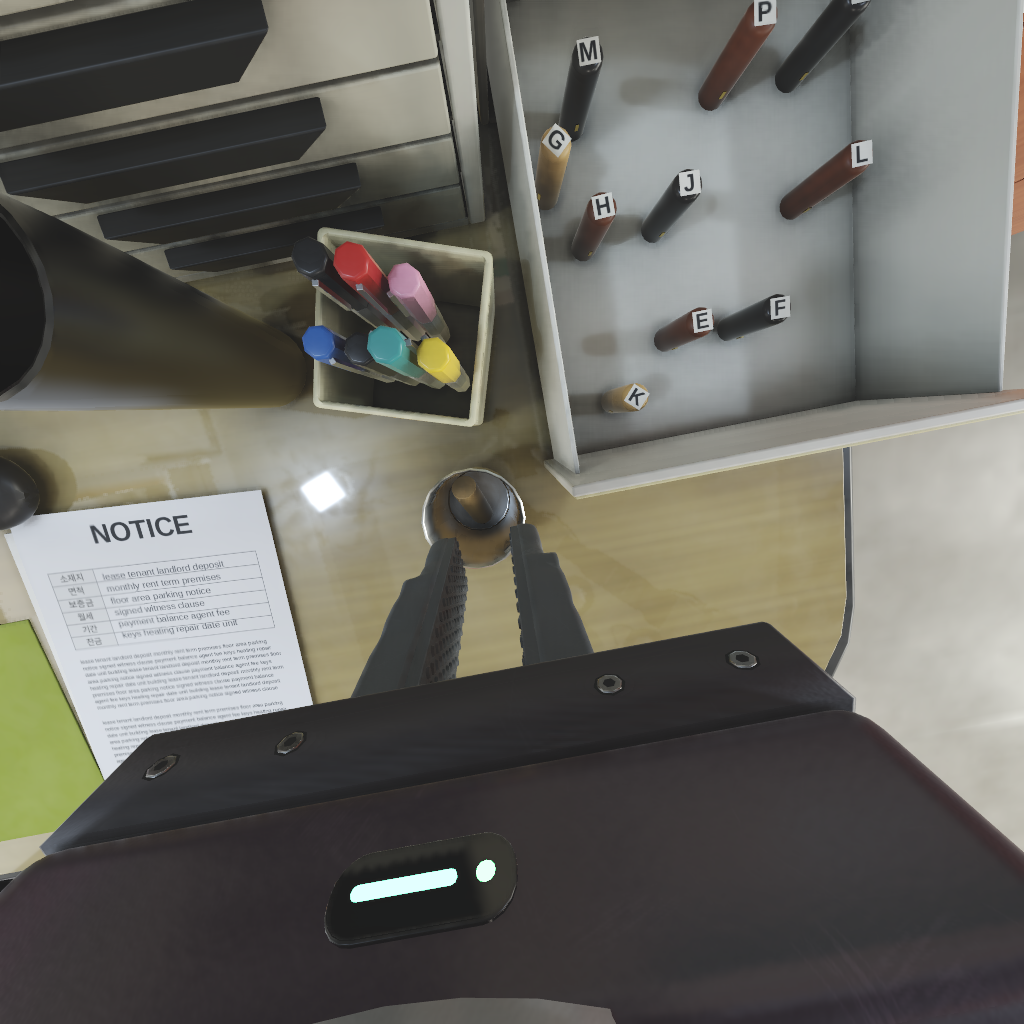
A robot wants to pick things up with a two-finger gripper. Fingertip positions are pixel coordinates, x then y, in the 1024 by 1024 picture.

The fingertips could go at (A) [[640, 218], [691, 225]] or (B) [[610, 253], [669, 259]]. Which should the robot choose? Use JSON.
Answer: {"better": "A", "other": "misses"}

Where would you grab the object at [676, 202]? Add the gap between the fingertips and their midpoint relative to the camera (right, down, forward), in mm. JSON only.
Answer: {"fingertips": [[645, 188], [689, 231]], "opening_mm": 40, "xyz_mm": [102, -196, 274]}

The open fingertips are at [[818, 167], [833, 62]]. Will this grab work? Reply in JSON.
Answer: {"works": false, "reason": "finger_hits_object"}

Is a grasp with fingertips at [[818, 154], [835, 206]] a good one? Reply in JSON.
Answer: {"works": true}

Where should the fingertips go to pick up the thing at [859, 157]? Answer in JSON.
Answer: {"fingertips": [[806, 155], [834, 213]]}

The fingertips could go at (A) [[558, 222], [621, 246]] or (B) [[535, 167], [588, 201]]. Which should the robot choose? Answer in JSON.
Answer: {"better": "A", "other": "finger_hits_object"}

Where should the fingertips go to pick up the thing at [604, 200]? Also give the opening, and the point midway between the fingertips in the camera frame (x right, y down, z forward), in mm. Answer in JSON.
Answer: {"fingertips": [[565, 215], [618, 244]], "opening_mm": 39, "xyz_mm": [52, -184, 275]}

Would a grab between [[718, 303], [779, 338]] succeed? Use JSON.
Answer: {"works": true}

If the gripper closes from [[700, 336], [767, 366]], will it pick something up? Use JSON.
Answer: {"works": false, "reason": "slips"}

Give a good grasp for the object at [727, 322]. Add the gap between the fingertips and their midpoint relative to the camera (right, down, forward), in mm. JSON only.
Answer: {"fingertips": [[742, 290], [756, 347]], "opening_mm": 39, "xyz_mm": [163, -132, 289]}

